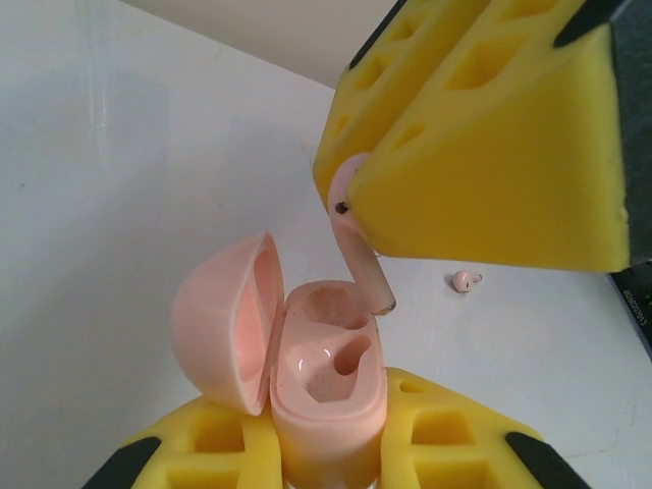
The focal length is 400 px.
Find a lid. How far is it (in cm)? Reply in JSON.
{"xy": [227, 306], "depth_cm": 6.3}
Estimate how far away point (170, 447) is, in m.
0.060
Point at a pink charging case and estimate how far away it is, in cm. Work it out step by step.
Location: (307, 351)
Edges: (205, 263), (379, 442)
Size in pixels = √((379 − 205)² + (442 − 263)²) = 250 px
True size ≈ 4.3 cm
Depth = focal length × true size ÷ size in pixels = 400 × 4.3 ÷ 250 = 6.9 cm
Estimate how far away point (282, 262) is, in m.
0.265
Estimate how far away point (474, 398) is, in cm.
23.1
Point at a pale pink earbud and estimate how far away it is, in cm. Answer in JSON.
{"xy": [463, 279], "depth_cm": 30.0}
